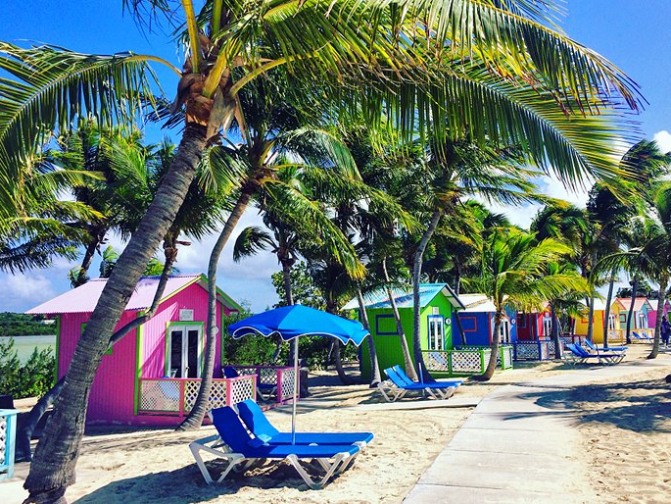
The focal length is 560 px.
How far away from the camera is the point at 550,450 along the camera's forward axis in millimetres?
8184

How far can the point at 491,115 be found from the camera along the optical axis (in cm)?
501

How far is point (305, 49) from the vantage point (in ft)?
16.2

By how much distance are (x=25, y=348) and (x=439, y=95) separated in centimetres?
1814

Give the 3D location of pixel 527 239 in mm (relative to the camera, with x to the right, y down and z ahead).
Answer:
(6617, -422, 19147)

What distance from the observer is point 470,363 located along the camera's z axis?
66.6 ft

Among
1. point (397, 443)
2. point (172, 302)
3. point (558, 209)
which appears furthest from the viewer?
point (558, 209)

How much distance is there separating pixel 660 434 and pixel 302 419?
22.7ft

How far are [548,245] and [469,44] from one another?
55.5 feet

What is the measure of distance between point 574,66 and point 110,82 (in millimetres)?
4781

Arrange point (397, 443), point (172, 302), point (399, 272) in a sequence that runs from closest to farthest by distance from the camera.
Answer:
point (397, 443), point (172, 302), point (399, 272)

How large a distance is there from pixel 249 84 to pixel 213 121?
3.94 metres

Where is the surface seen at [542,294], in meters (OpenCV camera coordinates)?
(6.96, 1.44, 18.71)

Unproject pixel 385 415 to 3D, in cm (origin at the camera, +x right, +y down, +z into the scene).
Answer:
(114, 372, 1268)

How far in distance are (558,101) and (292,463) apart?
524 centimetres

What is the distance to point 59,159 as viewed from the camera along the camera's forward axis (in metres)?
18.5

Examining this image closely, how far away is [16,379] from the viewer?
17.2 meters

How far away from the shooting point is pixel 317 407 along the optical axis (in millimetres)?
14464

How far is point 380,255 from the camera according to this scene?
19.3 meters

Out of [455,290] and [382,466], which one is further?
[455,290]

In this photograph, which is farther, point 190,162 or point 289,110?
point 289,110

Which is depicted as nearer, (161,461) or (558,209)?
(161,461)

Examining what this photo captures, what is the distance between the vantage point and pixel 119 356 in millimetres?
13705
